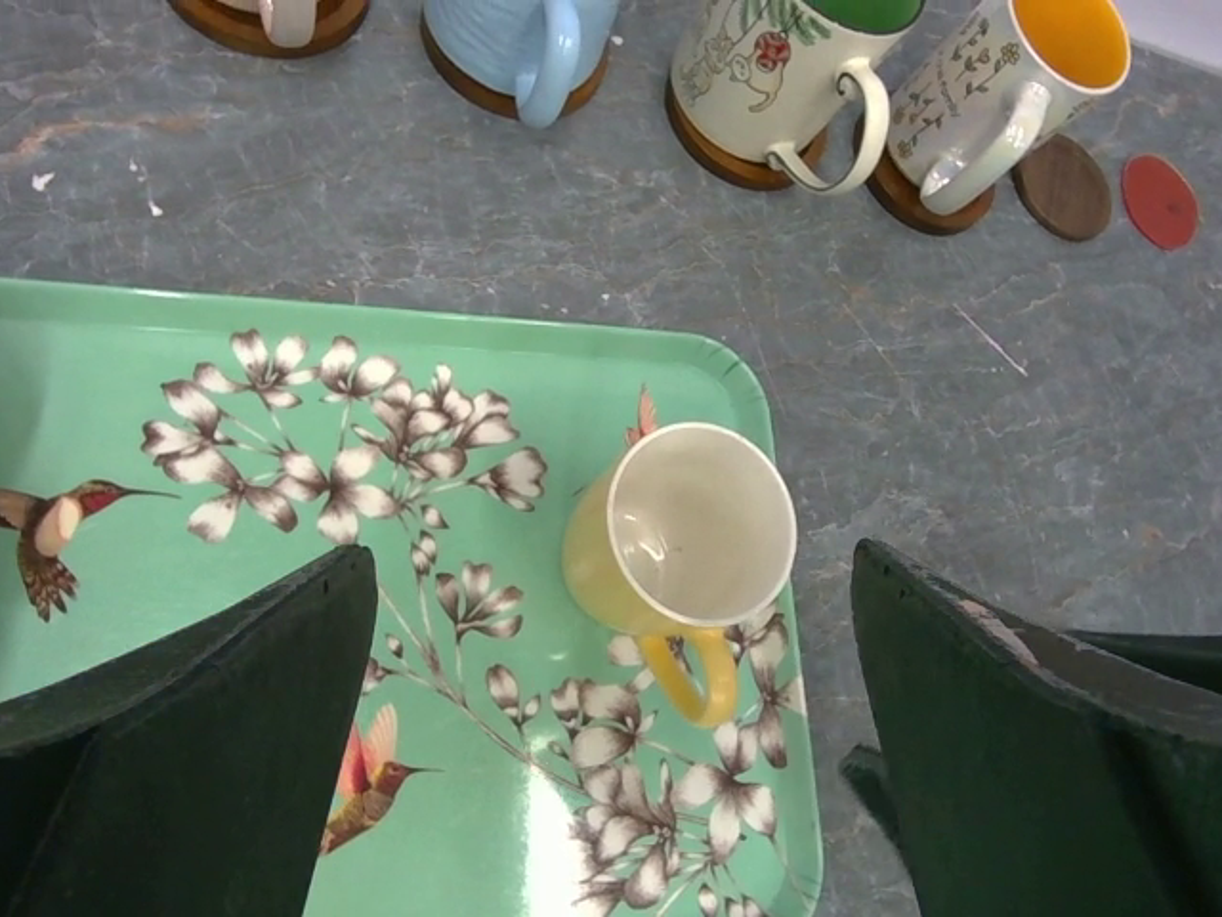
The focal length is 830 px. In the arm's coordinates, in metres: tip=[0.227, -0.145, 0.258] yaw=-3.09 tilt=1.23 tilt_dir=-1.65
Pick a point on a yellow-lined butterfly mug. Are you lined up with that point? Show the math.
Yellow-lined butterfly mug: pixel (682, 526)
Spot straight below the gripper: (431, 670)
Gap right in the picture: about 0.112 m
Gap up in the picture: about 0.067 m
Picture right, in the arm's axes = (cos(yaw), sin(yaw)) = (cos(-3.09), sin(-3.09)) = (-0.999, -0.052)
Picture up, in the arm's axes = (-sin(yaw), cos(yaw)) = (0.052, -0.999)
Move = gap right * picture right + gap up * picture up = 0.112 * (-0.999, -0.052) + 0.067 * (0.052, -0.999) = (-0.108, -0.073) m
Target = tip + move = (0.227, -0.145) + (-0.108, -0.073) = (0.119, -0.218) m
Length of the move = sqrt((-0.108)^2 + (-0.073)^2) = 0.130 m
Lined up (within 0.02 m)? 0.130 >= 0.02, so no
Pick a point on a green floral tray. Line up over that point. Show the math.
Green floral tray: pixel (407, 430)
Spot straight below the gripper: (431, 670)
Gap right in the picture: about -0.018 m
Gap up in the picture: about 0.110 m
Picture right, in the arm's axes = (cos(yaw), sin(yaw)) = (cos(-3.09), sin(-3.09)) = (-0.999, -0.052)
Picture up, in the arm's axes = (-sin(yaw), cos(yaw)) = (0.052, -0.999)
Move = gap right * picture right + gap up * picture up = -0.018 * (-0.999, -0.052) + 0.110 * (0.052, -0.999) = (0.024, -0.109) m
Target = tip + move = (0.227, -0.145) + (0.024, -0.109) = (0.251, -0.254) m
Length of the move = sqrt(0.024^2 + (-0.109)^2) = 0.112 m
Already lined up (within 0.02 m)? 0.112 >= 0.02, so no
